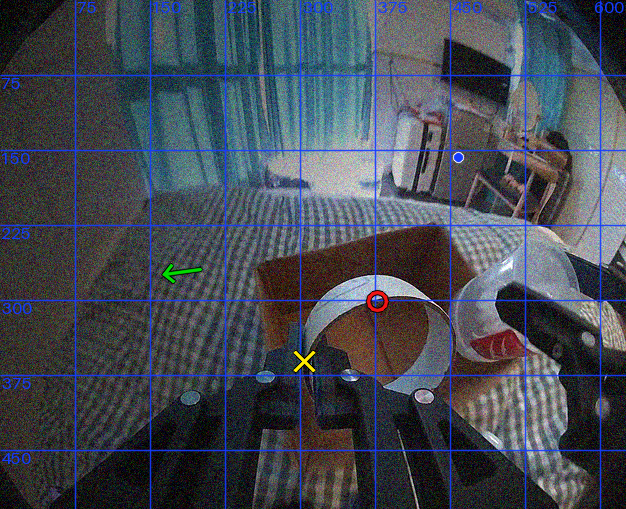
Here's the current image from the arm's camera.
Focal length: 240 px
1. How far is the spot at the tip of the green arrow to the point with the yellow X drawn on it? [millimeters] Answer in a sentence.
They're about 323 mm apart.
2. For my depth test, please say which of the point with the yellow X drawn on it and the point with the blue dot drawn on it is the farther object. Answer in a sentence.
The farther one is the point with the blue dot drawn on it.
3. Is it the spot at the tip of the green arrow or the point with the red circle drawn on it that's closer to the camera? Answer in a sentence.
Closer: the point with the red circle drawn on it
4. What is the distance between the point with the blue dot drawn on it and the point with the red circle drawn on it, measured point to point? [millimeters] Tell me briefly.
Close to 1992 mm.
